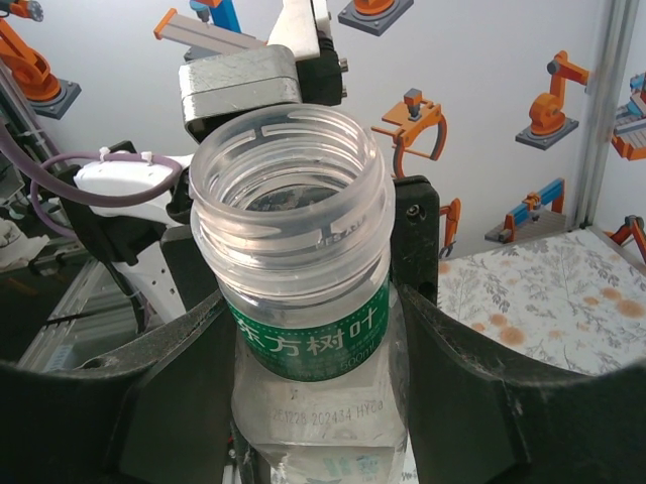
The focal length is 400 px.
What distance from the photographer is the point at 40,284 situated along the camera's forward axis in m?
1.259

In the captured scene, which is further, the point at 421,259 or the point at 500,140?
the point at 500,140

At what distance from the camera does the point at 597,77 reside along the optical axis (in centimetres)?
72.6

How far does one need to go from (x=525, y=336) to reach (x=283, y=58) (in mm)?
677

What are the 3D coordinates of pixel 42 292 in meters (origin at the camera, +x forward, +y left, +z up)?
(1.225, 0.879, -0.164)

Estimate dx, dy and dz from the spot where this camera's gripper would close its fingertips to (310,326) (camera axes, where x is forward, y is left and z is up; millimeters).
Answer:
(-47, 2, -3)

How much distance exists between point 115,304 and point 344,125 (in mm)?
1063

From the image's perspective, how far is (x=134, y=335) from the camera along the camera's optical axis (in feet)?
2.921

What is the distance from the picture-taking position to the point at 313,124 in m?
0.109

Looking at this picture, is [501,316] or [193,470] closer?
[193,470]

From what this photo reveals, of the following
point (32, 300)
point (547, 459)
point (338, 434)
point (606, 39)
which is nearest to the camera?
point (547, 459)

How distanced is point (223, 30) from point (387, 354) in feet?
2.170

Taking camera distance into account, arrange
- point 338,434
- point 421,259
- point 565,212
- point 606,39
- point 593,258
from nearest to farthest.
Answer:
point 338,434 → point 421,259 → point 606,39 → point 593,258 → point 565,212

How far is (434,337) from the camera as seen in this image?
0.093 metres

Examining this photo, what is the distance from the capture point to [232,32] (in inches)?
25.15

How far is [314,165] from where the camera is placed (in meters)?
0.108

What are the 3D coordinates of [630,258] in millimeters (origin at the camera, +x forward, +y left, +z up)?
(764, -594, -35)

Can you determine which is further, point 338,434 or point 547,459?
point 338,434

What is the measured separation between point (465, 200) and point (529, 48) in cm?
30.8

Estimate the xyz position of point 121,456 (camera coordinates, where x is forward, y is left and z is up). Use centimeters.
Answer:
(6.0, 3.1, -3.3)

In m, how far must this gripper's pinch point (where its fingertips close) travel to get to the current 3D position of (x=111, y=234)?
0.398

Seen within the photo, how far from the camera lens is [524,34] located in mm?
682

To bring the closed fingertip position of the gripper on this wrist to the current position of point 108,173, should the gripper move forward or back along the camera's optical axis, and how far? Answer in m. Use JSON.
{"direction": "forward", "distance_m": 0.236}

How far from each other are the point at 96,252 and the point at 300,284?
18.23 inches

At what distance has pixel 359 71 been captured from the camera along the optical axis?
693 mm

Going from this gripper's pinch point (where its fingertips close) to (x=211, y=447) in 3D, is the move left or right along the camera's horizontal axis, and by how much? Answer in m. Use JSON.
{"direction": "left", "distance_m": 0.026}

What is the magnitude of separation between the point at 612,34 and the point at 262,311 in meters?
0.850
